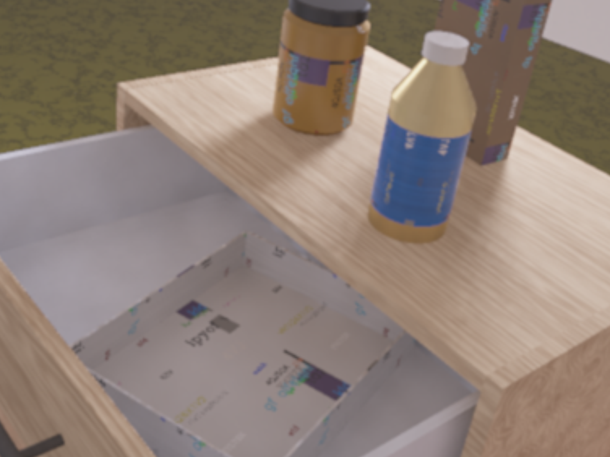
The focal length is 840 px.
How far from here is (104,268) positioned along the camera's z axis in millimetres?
775

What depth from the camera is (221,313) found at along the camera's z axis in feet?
2.417

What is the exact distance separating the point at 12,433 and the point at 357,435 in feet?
1.225

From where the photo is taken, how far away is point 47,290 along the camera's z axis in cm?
73.8

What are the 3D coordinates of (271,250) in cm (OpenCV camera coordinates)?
(-3.0, 2.0, 77.3)

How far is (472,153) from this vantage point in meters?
0.756

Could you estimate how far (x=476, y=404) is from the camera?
54.8 cm

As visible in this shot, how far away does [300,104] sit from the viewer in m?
0.740

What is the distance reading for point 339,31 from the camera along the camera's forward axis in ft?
2.312

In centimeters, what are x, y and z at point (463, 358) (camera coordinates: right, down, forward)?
(9.9, 8.1, 52.6)

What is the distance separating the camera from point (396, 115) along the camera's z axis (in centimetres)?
59.0

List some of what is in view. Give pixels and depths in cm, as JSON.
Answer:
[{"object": "tray", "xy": [245, 367], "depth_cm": 68.4}, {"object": "bottle", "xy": [424, 145], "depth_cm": 58.5}, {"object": "jar", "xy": [320, 60], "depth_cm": 71.5}]

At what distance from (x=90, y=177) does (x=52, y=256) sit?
0.080m
